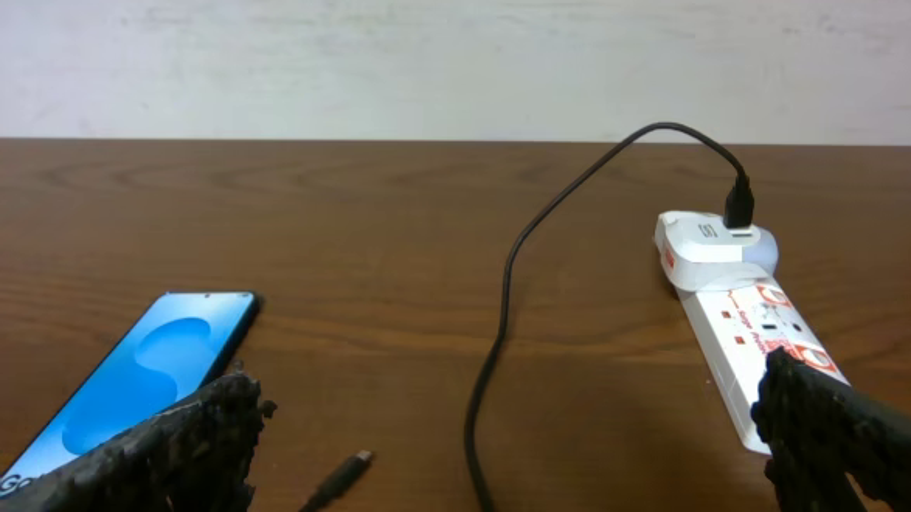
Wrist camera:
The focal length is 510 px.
the socket near [744, 318] side relative to gripper (left/right): right
forward gap from the fingertips along the gripper's pointing direction to the socket near [744, 318]: 18 centimetres
